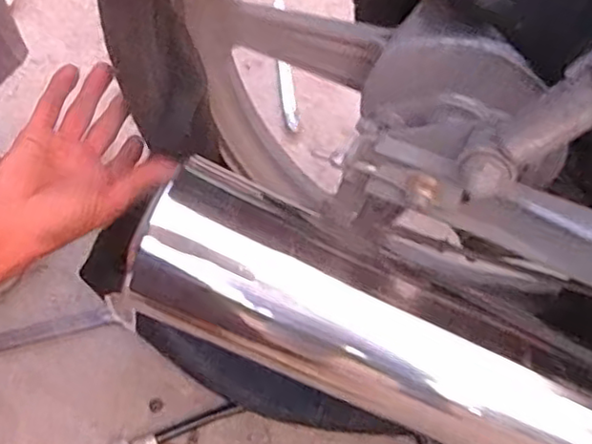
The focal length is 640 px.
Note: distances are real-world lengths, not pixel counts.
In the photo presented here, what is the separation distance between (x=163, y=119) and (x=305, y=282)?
256mm

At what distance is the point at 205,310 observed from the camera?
0.324 meters

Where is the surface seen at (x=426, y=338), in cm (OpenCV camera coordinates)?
(6.4, 5.8, 32.6)

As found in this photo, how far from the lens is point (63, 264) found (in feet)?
2.313

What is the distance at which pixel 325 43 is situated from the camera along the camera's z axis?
457 millimetres

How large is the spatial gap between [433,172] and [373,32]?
122 millimetres

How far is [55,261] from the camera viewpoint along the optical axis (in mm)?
703

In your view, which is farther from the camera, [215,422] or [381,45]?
[215,422]

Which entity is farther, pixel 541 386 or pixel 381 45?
pixel 381 45

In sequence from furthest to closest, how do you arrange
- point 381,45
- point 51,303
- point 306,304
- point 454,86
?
point 51,303
point 381,45
point 454,86
point 306,304

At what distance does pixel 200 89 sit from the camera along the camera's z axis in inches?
18.80

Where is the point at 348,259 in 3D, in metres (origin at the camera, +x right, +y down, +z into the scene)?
(0.026, 0.019, 0.325)

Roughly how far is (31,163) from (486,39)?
1.050 feet

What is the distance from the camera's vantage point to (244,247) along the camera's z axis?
320 millimetres

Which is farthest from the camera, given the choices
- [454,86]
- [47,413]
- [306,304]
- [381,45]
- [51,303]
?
[51,303]

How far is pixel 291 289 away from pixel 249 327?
0.029 metres

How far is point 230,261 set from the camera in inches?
12.69

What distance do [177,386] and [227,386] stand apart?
61mm

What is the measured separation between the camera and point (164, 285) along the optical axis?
32.3 centimetres

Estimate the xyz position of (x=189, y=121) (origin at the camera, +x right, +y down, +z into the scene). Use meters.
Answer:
(-0.087, -0.081, 0.511)

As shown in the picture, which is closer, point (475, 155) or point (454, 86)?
point (475, 155)

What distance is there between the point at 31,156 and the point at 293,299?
0.256 metres

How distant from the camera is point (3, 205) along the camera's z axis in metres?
0.423
